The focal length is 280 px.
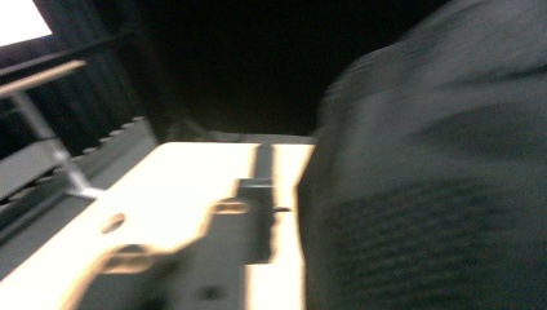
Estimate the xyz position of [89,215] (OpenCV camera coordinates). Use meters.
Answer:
(-0.323, 0.105, 0.488)

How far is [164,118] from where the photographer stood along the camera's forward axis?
62.05 inches

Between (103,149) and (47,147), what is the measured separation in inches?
29.72

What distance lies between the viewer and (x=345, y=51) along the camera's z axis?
952 millimetres

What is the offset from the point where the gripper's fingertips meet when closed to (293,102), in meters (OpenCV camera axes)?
(0.071, -0.224, 1.037)

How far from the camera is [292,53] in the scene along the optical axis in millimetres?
1041

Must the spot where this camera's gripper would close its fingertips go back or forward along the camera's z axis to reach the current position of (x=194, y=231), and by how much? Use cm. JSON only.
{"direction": "forward", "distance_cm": 29.2}

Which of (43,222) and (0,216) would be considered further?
(0,216)

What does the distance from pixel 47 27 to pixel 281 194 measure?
2.44 m

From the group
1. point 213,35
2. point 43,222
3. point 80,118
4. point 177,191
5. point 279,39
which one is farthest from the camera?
point 80,118

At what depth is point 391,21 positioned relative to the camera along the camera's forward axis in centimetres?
84.4

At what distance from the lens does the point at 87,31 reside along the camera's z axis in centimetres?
221.6

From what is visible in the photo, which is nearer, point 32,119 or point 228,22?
point 228,22

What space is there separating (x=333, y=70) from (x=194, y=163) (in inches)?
26.06

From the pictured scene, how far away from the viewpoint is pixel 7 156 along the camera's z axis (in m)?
1.39

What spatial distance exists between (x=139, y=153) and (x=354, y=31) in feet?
5.75

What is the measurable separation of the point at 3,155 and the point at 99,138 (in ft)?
2.95

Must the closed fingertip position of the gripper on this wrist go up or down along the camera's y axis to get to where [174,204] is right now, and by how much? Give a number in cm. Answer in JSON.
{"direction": "down", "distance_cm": 7.5}

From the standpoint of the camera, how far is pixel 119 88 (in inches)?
93.71

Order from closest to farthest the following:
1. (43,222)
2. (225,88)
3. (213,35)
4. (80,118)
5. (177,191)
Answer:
(177,191)
(213,35)
(225,88)
(43,222)
(80,118)

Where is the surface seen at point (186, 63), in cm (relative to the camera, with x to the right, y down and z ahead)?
(-40.2, -42.1, 128.7)

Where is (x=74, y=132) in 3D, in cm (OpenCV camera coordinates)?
(-150.2, -17.4, 209.1)

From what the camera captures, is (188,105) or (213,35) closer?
(213,35)

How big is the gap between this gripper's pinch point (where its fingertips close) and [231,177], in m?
0.40

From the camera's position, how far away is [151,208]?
1.542ft

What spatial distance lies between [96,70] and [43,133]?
93.0 centimetres

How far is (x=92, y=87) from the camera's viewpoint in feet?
7.14
